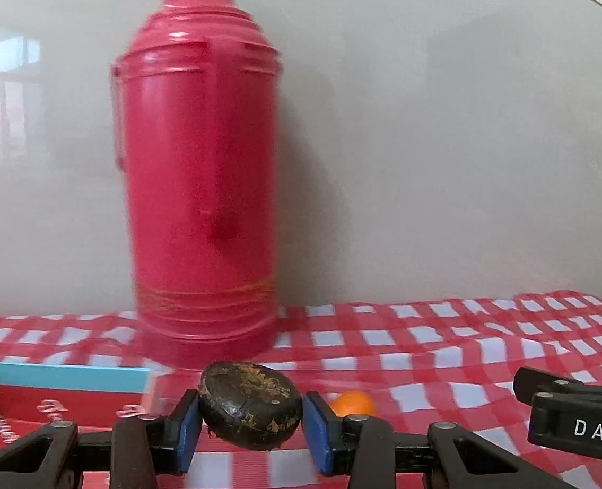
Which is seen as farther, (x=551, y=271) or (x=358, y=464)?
(x=551, y=271)

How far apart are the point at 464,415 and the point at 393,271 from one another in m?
0.25

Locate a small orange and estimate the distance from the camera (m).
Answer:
[352, 403], 0.267 m

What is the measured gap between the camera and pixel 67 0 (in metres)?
0.37

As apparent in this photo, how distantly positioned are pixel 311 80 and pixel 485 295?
0.39m

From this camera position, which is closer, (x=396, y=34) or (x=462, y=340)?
(x=462, y=340)

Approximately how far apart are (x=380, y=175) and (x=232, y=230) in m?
0.24

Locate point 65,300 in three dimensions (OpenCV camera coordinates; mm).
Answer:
(-321, 69, 471)

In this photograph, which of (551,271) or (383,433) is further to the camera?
(551,271)

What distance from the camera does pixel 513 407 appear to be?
11.97 inches

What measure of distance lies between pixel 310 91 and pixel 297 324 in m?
0.28

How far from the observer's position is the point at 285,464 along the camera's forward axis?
0.805ft

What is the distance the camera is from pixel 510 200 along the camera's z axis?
0.53m

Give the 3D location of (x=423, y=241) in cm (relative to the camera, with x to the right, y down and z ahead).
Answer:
(16.7, -0.7, 52.4)

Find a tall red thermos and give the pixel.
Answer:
[203, 177]

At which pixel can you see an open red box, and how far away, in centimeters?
(4, 416), 23.9 centimeters

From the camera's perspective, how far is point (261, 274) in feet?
1.19

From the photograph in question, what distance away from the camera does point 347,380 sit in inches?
13.48

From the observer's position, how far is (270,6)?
41.8 cm

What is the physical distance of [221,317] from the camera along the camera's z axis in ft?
1.13
